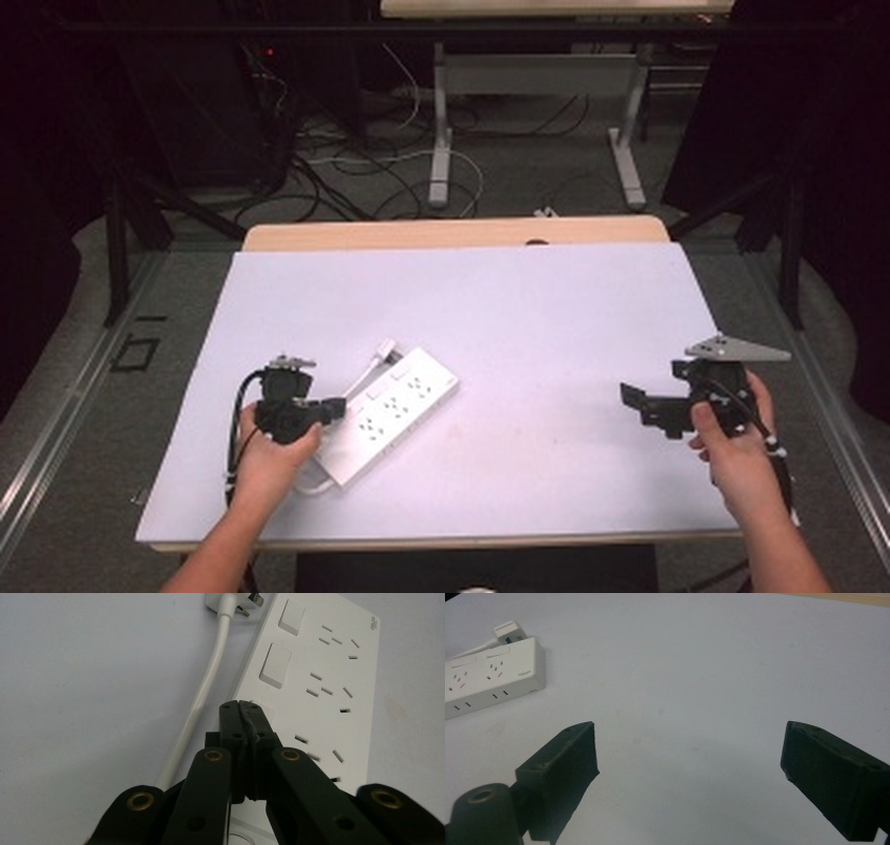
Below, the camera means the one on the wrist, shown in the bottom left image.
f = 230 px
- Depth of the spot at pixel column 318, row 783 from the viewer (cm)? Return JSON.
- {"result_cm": 6.2}
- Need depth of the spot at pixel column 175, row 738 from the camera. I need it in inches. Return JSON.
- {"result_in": 4.7}
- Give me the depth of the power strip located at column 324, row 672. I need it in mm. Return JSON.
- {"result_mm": 142}
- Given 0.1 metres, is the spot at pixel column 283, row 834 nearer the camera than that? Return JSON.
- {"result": true}
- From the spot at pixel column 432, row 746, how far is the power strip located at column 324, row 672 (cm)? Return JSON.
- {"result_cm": 12.0}
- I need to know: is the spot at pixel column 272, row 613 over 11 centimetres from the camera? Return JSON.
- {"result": true}
